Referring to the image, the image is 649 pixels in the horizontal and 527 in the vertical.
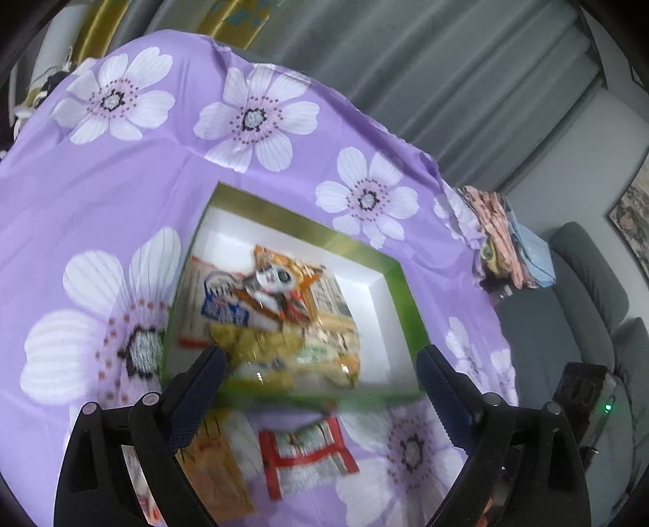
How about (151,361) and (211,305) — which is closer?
(151,361)

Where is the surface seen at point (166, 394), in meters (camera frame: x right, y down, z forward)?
(-0.054, 0.041, 0.067)

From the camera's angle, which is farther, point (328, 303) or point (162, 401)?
point (328, 303)

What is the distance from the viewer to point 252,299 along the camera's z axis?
21.5 centimetres

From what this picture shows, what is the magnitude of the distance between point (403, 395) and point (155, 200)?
339mm

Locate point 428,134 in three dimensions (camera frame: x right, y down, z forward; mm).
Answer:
(469, -626, 902)

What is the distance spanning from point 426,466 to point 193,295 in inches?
13.13

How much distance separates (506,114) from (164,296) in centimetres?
146.6

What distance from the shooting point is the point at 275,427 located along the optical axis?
7.25 inches

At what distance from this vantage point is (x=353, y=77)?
0.668 metres

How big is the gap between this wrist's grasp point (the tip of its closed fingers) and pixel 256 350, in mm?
57

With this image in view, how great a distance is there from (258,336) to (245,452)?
98 millimetres

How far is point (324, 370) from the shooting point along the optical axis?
0.223 meters

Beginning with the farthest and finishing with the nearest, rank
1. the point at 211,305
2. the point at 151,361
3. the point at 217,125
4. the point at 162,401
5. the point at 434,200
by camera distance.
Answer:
the point at 434,200 → the point at 217,125 → the point at 211,305 → the point at 151,361 → the point at 162,401

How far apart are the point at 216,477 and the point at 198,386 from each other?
0.103 meters

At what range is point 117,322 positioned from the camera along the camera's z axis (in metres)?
0.151

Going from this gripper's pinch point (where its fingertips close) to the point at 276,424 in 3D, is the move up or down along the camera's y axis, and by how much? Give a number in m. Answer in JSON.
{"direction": "down", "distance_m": 0.093}

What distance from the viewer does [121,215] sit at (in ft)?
0.659

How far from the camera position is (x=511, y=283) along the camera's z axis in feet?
2.276

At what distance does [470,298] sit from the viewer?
704 mm

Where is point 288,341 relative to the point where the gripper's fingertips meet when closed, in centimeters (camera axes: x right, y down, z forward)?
(-2.9, 2.2, 8.0)

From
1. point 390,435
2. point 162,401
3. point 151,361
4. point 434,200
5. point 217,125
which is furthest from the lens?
point 434,200

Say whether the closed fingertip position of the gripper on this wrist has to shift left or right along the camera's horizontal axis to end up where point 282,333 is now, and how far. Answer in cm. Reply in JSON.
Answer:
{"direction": "left", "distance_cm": 3.4}

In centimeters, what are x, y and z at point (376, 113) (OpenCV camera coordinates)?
(21.2, -64.1, 81.5)

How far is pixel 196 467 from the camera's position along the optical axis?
11.0 centimetres

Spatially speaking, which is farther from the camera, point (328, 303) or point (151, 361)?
point (328, 303)

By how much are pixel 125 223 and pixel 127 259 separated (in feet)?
0.157
